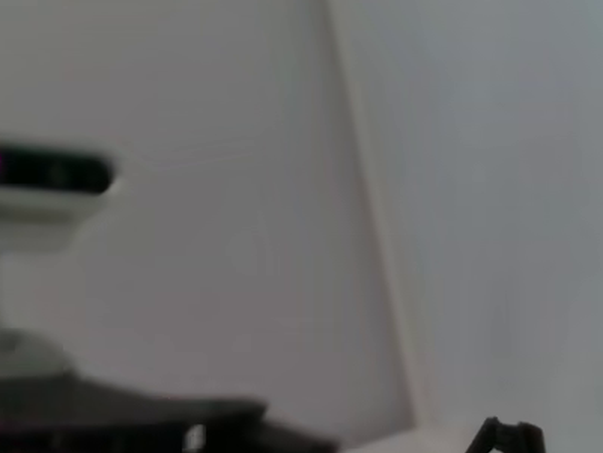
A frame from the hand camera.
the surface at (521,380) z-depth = 71 centimetres
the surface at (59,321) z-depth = 71 centimetres
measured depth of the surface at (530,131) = 62 centimetres
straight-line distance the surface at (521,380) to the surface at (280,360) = 20 centimetres
